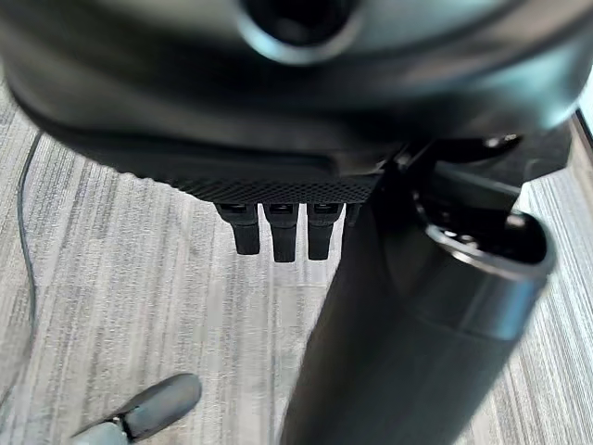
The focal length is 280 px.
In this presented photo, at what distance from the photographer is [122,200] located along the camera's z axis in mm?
642

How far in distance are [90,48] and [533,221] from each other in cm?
9.5

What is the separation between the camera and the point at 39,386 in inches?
19.14

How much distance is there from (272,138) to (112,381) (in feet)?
2.082

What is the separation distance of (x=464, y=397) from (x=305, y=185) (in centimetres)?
6.6

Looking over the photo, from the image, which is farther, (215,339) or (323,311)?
(215,339)

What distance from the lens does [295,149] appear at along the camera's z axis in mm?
60

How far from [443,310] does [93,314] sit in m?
0.677

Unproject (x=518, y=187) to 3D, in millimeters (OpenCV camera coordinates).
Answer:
(46, -10, 62)

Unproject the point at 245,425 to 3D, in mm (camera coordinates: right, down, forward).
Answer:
(-119, 351, 517)

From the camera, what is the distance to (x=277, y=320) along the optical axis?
23.37 inches

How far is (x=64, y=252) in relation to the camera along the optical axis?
57.9 centimetres

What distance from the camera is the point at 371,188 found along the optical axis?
76 mm

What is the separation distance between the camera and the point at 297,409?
9.8 cm

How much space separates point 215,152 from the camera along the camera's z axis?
0.202ft

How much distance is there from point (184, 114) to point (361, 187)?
4.6cm

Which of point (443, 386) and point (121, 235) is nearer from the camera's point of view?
point (443, 386)

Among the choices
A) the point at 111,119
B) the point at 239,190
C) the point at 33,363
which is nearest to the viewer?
the point at 111,119

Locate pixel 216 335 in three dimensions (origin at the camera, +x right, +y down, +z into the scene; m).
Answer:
(-0.188, 0.204, 0.566)

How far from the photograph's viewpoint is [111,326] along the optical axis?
542 millimetres

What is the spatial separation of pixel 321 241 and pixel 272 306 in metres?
0.482

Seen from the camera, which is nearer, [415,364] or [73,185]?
[415,364]

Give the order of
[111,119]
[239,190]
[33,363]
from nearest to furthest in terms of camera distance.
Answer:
[111,119]
[239,190]
[33,363]
